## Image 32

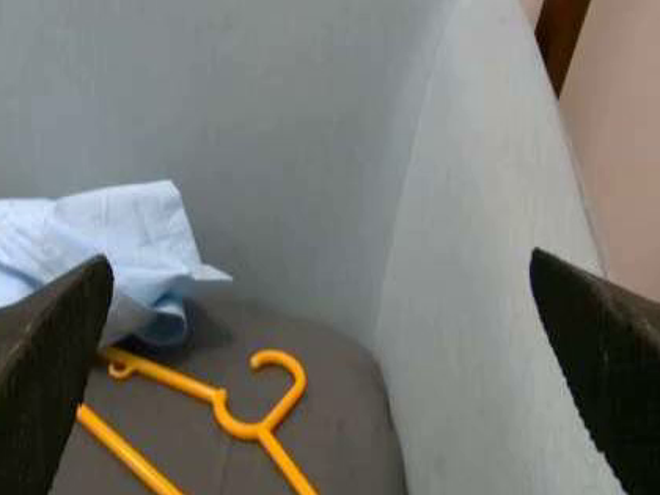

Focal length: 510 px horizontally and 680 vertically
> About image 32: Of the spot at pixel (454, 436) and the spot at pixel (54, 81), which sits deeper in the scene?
spot at pixel (54, 81)
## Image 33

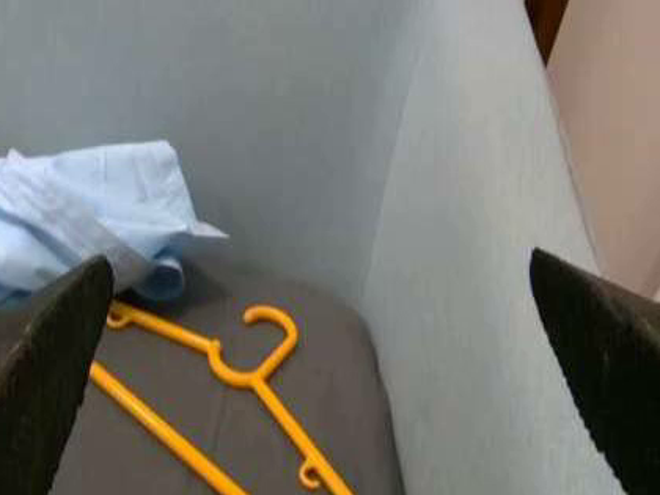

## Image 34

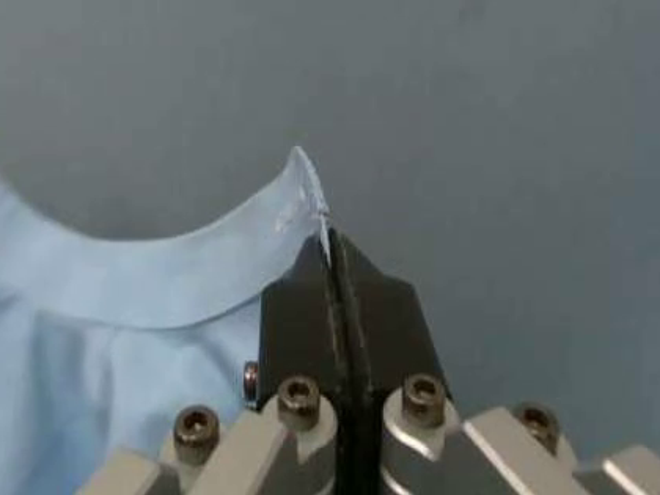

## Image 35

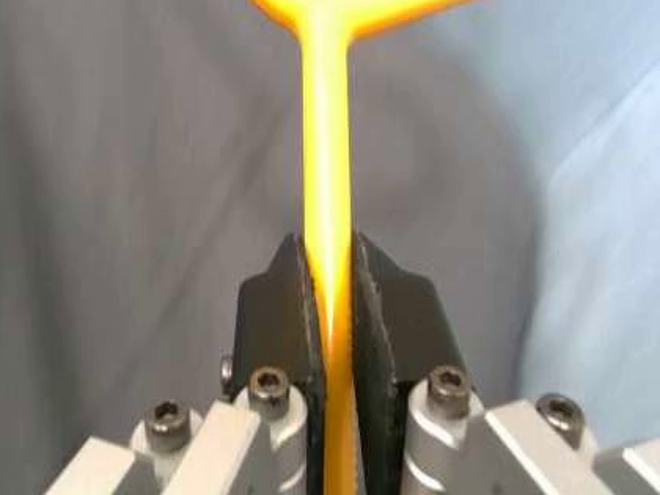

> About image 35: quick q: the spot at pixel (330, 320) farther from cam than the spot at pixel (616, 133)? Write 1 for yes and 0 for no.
0
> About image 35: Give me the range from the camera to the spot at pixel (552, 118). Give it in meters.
0.346
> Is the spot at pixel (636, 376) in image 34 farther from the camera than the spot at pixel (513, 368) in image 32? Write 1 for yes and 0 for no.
1
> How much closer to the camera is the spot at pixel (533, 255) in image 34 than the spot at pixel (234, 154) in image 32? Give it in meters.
0.202
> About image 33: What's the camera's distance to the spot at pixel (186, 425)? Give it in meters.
0.427
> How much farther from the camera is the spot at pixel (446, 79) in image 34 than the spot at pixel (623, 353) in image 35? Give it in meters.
0.182
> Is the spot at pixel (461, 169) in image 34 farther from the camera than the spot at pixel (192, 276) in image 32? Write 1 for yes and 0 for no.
0
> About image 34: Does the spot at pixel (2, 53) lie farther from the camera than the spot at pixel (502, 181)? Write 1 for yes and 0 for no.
1
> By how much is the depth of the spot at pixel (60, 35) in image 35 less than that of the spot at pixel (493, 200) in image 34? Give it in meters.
0.211
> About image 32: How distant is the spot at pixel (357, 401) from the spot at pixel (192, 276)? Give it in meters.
0.201
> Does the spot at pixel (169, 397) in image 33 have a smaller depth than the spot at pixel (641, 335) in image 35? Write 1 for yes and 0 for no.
0
